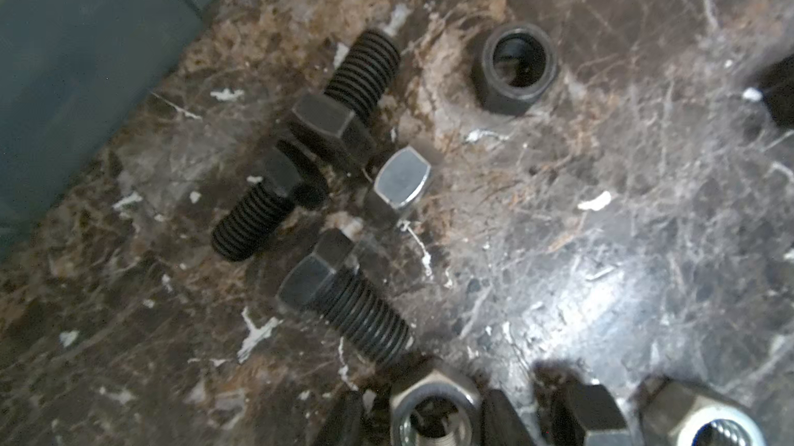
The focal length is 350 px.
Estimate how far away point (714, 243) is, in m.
0.103
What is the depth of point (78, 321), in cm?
10.0
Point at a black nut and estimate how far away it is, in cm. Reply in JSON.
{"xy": [516, 61], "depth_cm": 10.3}
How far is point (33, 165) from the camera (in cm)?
8.6
